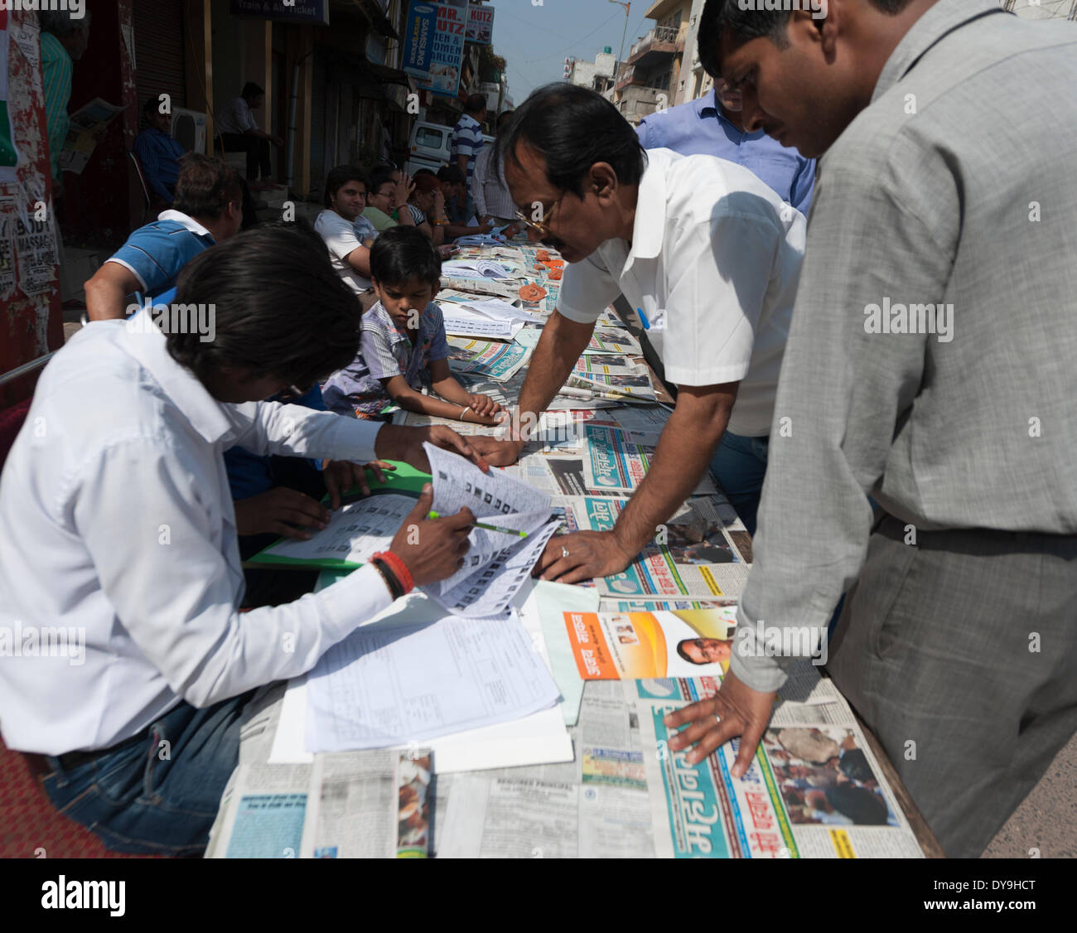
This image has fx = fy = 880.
Q: So how long's the white paper form seen at column 447, row 749? Roughly is fine.
A: Looks like 0.25 meters.
Q: The green clipboard seen at column 392, row 484 or the white paper form seen at column 447, row 749, which one's closer?
A: It's the white paper form.
Q: If you measured straight from the green clipboard seen at column 392, row 484 to the white paper form seen at column 447, row 749 with a ruler, what would you get? Roughly is fine.
A: Roughly 0.53 meters in a straight line.
